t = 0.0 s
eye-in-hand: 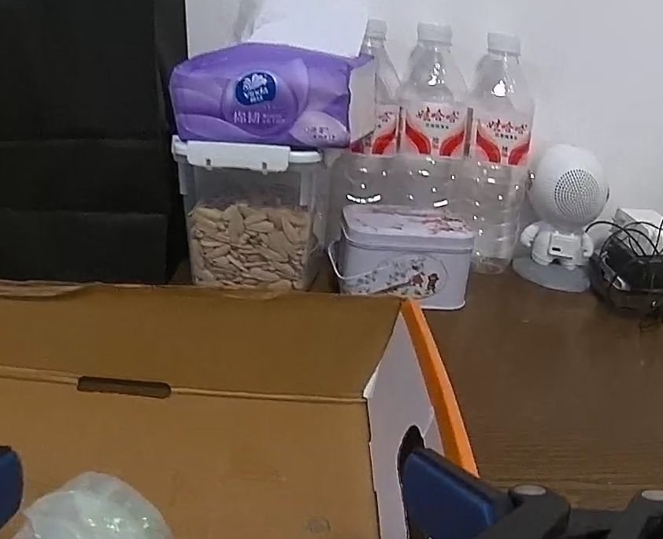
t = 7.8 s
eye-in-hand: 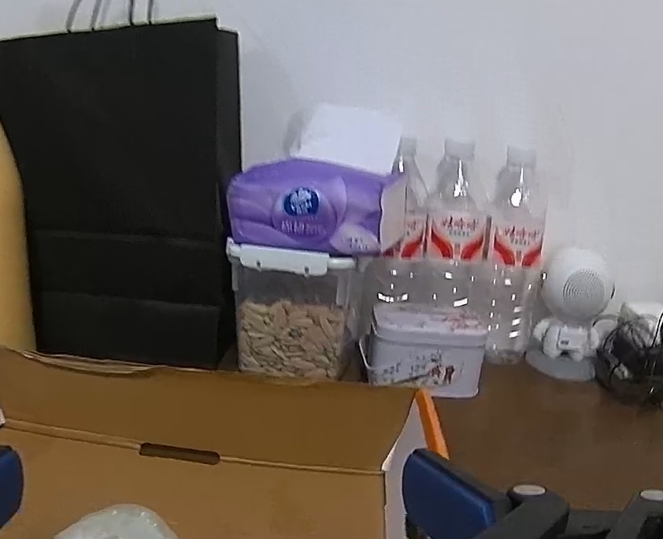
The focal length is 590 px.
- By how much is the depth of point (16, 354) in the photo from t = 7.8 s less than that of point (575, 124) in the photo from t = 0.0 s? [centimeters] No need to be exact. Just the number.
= 17
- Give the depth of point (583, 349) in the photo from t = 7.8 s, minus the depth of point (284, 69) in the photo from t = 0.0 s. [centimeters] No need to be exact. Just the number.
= 21
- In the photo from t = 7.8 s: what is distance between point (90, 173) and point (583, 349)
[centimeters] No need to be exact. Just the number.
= 54
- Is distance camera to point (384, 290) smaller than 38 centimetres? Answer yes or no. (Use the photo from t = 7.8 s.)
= no
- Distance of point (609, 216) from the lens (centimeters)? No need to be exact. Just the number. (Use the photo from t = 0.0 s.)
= 58
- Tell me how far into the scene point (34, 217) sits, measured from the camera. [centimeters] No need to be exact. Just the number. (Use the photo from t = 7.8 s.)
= 53
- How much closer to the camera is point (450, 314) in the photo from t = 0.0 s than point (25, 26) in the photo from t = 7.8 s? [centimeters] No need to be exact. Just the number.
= 11
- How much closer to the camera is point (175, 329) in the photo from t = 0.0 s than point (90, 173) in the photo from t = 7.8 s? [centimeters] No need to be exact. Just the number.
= 19
